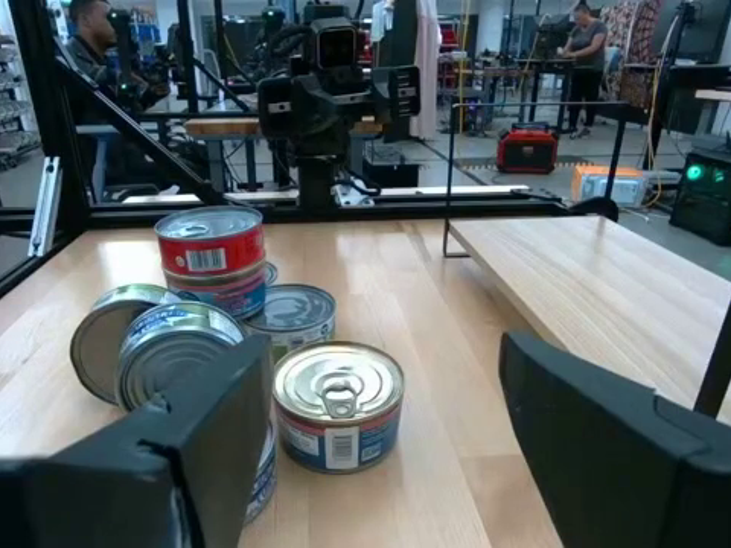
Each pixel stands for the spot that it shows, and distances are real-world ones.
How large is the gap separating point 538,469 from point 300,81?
50.4cm

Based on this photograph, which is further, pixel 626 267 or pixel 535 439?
pixel 626 267

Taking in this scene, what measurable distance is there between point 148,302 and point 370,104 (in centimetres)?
34.6

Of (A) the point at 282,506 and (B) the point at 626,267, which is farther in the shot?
(B) the point at 626,267

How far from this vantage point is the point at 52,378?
348mm

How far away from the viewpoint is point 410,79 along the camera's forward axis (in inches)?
21.86

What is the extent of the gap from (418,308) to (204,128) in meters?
2.266

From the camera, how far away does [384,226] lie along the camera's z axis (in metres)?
0.695

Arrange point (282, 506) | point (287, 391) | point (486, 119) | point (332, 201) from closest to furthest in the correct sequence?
point (282, 506) → point (287, 391) → point (332, 201) → point (486, 119)

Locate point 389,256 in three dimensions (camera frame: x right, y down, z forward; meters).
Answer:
(0.027, -0.021, 0.587)

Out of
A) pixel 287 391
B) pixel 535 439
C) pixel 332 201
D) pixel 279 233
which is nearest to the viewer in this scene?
pixel 535 439

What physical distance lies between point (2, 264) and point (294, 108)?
41.7 cm

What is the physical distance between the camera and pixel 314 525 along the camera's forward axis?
251 millimetres

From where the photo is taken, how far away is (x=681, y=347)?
33.4 cm

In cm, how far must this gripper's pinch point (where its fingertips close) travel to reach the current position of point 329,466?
19.9

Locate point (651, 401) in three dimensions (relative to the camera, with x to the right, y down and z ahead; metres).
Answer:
(0.042, 0.019, 0.075)

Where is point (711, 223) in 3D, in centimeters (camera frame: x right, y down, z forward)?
(208.8, -30.9, 308.7)

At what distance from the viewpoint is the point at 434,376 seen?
36.9 cm

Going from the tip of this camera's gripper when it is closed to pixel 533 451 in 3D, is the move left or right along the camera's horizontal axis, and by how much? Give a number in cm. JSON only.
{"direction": "right", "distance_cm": 2.7}

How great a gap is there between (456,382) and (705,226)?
11.323 feet

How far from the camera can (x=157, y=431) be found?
62 millimetres

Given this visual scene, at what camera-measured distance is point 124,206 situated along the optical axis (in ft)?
2.405

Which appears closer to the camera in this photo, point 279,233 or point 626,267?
point 626,267

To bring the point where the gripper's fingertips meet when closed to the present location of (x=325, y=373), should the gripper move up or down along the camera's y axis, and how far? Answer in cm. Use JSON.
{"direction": "down", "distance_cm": 4.4}

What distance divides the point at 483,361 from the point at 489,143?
4.645m

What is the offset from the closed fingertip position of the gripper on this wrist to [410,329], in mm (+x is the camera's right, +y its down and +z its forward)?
(34, 30, 321)

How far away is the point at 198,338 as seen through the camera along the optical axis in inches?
11.38
